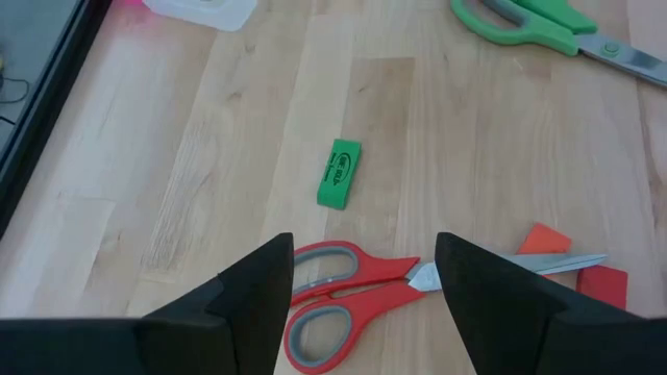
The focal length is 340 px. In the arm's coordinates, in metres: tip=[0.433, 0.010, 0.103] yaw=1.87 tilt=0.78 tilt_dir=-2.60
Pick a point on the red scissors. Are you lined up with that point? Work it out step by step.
Red scissors: pixel (349, 298)
Spot straight below the gripper: (391, 286)
Error right in the image ~ -0.025 m
Error up in the image ~ -0.006 m
Image right, in the arm's axes = (cos(yaw), sin(yaw)) = (cos(1.87), sin(1.87)) = (-0.295, 0.956)
Image up, in the arm's axes = (-sin(yaw), cos(yaw)) = (-0.956, -0.295)
Move = error right * image right + error up * image up = -0.025 * (-0.295, 0.956) + (-0.006) * (-0.956, -0.295) = (0.013, -0.022) m
Target = tip + move = (0.433, 0.010) + (0.013, -0.022) = (0.446, -0.012) m
Length of the move = sqrt(0.013**2 + (-0.022)**2) = 0.026 m
Lined up (within 0.02 m)? 0.026 >= 0.02, so no
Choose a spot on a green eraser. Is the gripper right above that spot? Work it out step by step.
Green eraser: pixel (339, 173)
Spot straight below the gripper: (391, 286)
Error right in the image ~ -0.031 m
Error up in the image ~ 0.076 m
Image right, in the arm's axes = (cos(yaw), sin(yaw)) = (cos(1.87), sin(1.87)) = (-0.295, 0.956)
Image up, in the arm's axes = (-sin(yaw), cos(yaw)) = (-0.956, -0.295)
Move = error right * image right + error up * image up = -0.031 * (-0.295, 0.956) + 0.076 * (-0.956, -0.295) = (-0.064, -0.052) m
Target = tip + move = (0.433, 0.010) + (-0.064, -0.052) = (0.369, -0.042) m
Length of the move = sqrt((-0.064)**2 + (-0.052)**2) = 0.082 m
Lined up (within 0.02 m)? 0.082 >= 0.02, so no
